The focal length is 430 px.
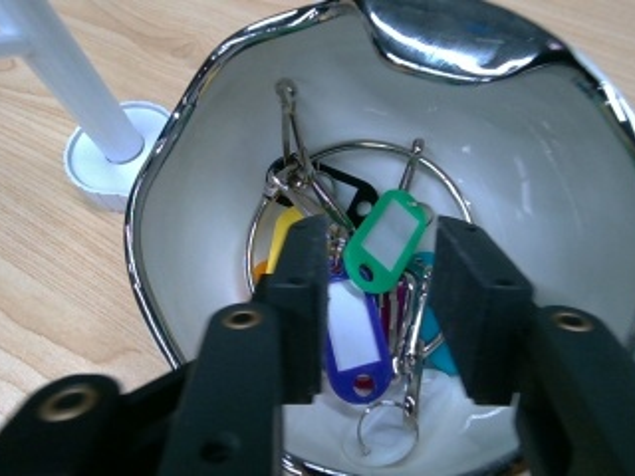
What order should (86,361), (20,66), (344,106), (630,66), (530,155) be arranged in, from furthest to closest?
(20,66) > (630,66) > (86,361) > (344,106) > (530,155)

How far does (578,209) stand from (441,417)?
0.086 meters

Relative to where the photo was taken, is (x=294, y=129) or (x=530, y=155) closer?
(x=530, y=155)

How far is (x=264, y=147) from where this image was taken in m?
0.156

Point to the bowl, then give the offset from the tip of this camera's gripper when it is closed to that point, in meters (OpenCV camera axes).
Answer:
(578,199), offset (0.044, -0.015, -0.015)

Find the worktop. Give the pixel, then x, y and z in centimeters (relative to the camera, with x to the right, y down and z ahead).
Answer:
[4,268], at (-14.9, 1.5, 21.5)

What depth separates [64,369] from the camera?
190 millimetres

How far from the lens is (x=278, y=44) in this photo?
12.0 cm

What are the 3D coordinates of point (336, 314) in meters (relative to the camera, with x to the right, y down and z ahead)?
(0.007, 0.025, 0.143)

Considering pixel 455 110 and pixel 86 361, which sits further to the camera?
pixel 86 361

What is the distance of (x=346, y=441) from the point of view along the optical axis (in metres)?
0.147

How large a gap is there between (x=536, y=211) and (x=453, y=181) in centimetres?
4.6

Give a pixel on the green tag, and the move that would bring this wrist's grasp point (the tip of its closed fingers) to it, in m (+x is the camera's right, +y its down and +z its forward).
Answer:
(383,240), offset (0.007, -0.005, 0.037)

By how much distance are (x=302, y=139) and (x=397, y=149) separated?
0.121 feet

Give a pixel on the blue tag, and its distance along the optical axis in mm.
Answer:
(354,336), 140 mm

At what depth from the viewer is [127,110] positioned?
231mm

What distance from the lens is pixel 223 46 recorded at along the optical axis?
115 millimetres

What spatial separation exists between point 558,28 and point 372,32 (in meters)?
0.212

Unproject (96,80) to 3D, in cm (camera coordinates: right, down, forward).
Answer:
(-9.1, -6.6, 18.5)

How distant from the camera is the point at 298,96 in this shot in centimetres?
14.6

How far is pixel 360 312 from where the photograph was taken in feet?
0.470

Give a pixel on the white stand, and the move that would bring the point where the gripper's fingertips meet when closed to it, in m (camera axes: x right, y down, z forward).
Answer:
(60, 64), offset (-0.113, -0.072, 0.057)
